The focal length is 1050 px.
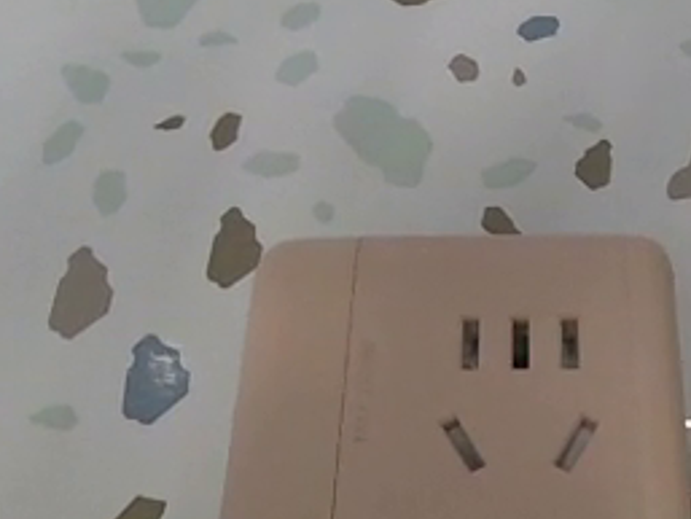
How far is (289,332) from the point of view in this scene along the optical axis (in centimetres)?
13.8

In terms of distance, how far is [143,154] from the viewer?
238 millimetres

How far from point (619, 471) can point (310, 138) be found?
0.432 feet

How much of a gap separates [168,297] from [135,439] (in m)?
0.031

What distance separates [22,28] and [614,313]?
7.14 inches

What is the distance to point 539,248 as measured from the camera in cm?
13.9

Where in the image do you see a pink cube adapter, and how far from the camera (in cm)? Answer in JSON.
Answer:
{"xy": [453, 463], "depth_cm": 12.4}

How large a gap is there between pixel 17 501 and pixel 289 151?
8.9cm

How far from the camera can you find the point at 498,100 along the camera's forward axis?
0.764ft

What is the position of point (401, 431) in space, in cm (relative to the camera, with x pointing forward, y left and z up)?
(12.7, -0.7, -2.1)

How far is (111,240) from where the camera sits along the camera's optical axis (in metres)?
0.226

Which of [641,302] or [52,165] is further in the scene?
[52,165]

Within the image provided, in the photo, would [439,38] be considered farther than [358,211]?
Yes

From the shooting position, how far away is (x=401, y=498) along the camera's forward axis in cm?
12.3

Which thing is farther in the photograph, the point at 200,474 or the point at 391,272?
the point at 200,474

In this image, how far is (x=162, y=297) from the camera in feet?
0.709

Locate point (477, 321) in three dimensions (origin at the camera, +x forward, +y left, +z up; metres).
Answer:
(0.134, -0.017, -0.008)

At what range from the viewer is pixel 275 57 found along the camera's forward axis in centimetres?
25.0
